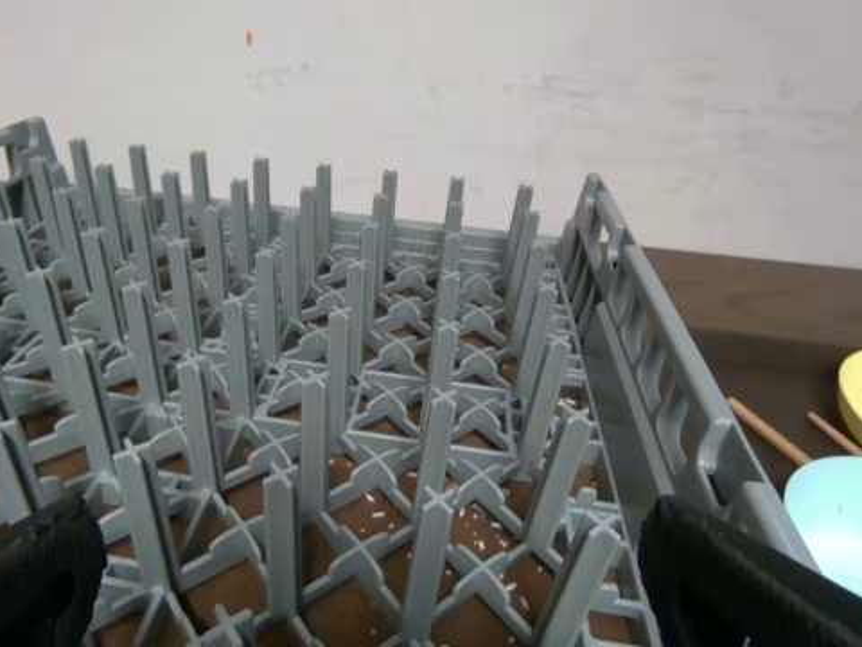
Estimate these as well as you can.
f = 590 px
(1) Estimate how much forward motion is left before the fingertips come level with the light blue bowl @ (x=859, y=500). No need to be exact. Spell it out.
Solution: one hundred forty-four millimetres
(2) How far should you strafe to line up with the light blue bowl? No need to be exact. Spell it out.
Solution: two hundred forty-one millimetres to the right
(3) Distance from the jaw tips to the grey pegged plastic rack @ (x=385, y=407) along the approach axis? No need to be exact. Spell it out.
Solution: two hundred thirteen millimetres
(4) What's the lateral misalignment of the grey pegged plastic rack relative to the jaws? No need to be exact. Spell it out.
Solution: thirteen millimetres to the right
